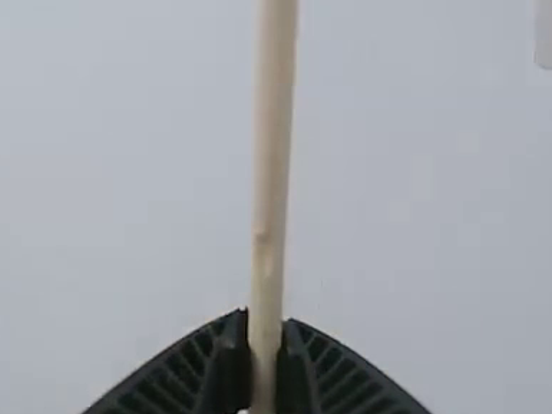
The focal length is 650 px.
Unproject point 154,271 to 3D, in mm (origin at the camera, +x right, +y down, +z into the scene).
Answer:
(-98, 52, 529)

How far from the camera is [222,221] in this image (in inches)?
19.51

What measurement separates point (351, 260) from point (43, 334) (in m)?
0.295

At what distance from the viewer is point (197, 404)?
3.88 inches

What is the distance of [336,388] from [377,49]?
1.118ft

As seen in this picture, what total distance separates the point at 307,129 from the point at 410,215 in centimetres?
9.2

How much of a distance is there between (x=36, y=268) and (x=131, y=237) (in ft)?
0.332

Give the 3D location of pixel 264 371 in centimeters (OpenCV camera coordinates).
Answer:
(-0.2, 3.1, 12.2)

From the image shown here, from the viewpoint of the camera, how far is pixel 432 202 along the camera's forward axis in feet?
1.420

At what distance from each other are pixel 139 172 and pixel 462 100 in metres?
0.249

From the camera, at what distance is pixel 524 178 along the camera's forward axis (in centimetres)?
40.9

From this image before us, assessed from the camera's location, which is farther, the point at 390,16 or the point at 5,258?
the point at 5,258

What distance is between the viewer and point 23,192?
0.548 meters

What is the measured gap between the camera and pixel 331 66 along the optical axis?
16.77 inches

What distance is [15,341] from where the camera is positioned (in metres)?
0.596

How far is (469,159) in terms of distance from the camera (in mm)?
416

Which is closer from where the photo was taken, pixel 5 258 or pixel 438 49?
pixel 438 49

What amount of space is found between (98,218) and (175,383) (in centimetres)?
44.9

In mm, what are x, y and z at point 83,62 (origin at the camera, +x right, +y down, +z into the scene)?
(-146, -110, 497)

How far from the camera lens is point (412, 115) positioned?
41.9 cm
